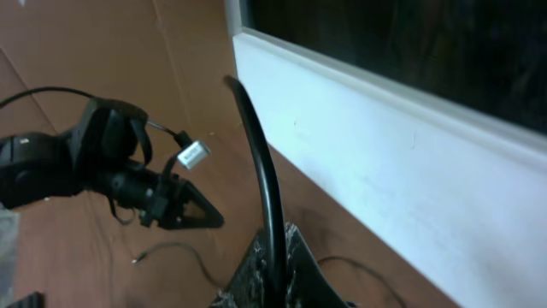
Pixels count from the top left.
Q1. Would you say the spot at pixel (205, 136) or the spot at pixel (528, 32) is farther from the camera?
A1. the spot at pixel (205, 136)

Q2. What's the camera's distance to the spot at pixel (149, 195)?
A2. roughly 14.2 in

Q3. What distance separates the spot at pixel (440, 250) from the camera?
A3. roughly 22.0 in

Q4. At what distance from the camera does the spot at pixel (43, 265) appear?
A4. roughly 28.3 in

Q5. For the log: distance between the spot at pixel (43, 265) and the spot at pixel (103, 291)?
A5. roughly 8.5 in

